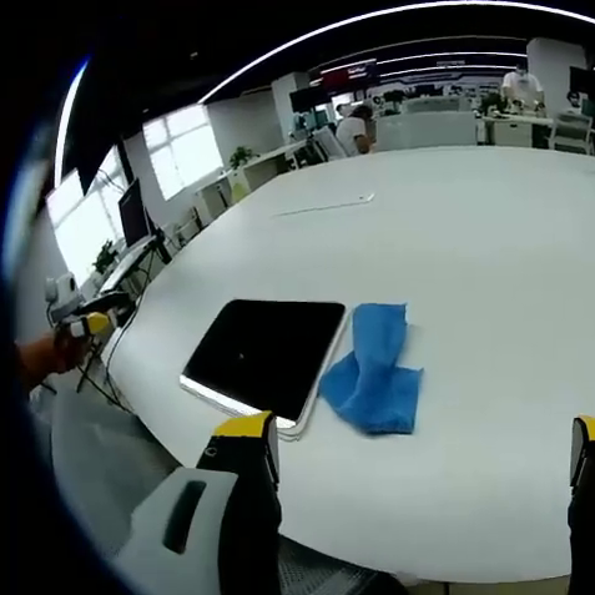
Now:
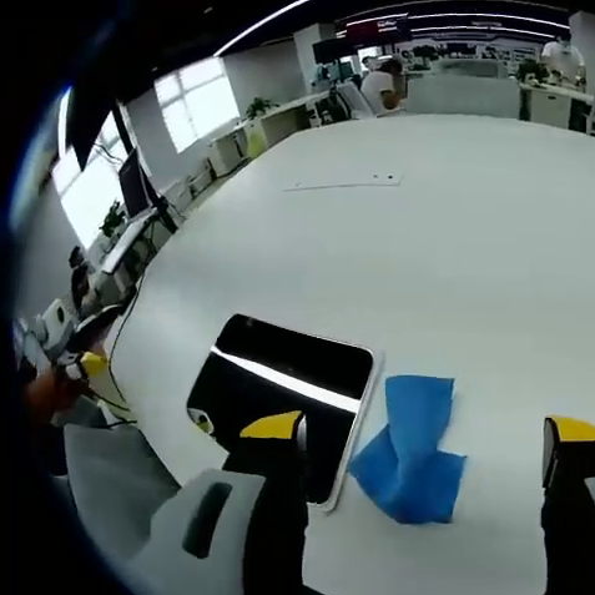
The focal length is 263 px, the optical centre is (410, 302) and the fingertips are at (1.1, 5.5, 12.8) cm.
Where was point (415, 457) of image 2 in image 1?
[374, 369]
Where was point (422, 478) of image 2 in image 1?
[382, 389]
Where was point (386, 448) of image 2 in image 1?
[350, 367]
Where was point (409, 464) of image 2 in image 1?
[369, 375]
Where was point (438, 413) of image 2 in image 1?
[393, 331]
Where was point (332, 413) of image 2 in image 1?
[306, 354]
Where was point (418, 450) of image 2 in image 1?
[376, 359]
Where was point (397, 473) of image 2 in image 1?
[357, 384]
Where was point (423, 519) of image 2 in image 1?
[385, 428]
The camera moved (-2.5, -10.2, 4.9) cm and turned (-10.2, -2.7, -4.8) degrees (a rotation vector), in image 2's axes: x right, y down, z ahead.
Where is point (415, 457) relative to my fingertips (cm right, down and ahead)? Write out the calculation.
In image 1: (374, 369)
Lens distortion: too large to triangulate
Depth: about 16.9 cm
Right of the camera: about 0.4 cm
Down from the camera: about 11.4 cm
Offset = (right, down, depth) - fingertips = (0.4, 11.4, 16.9) - (1.1, 5.5, 12.8) = (-0.7, 5.9, 4.1) cm
Would closing now pinch that exact spot? no
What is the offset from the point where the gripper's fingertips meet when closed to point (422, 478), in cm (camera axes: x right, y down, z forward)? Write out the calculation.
In image 1: (382, 389)
Lens distortion: too large to triangulate
Depth: about 16.4 cm
Right of the camera: about 0.9 cm
Down from the camera: about 13.1 cm
Offset = (right, down, depth) - fingertips = (0.9, 13.1, 16.4) - (1.1, 5.5, 12.8) = (-0.2, 7.6, 3.6) cm
Would closing now pinch that exact spot? no
